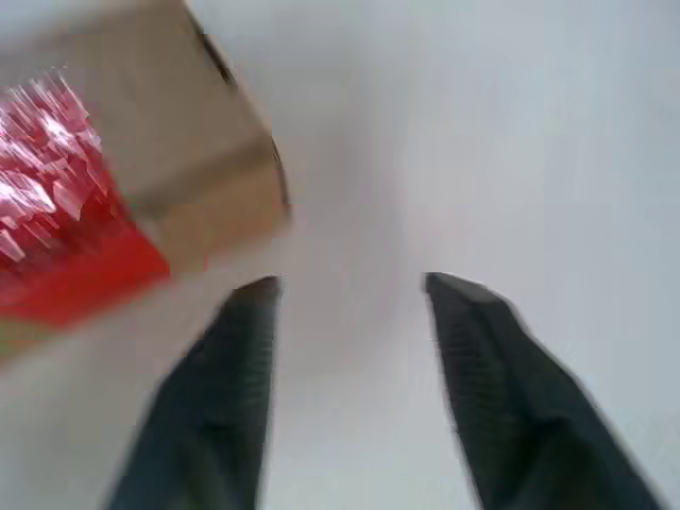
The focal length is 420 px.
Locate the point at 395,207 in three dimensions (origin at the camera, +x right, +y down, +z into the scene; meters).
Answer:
(0.027, -0.019, 0.186)

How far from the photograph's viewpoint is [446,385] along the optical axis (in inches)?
3.46

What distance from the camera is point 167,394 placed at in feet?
0.208

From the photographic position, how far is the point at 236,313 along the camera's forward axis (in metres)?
0.077

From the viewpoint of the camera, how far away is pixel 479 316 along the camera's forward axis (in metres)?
0.073

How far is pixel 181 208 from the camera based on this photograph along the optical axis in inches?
5.25

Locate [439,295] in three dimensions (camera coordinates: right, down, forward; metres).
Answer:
(0.023, 0.010, 0.092)

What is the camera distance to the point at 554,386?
61mm

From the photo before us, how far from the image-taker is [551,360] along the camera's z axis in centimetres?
6.5

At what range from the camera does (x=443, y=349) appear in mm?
90

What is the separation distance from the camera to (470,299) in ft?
0.250
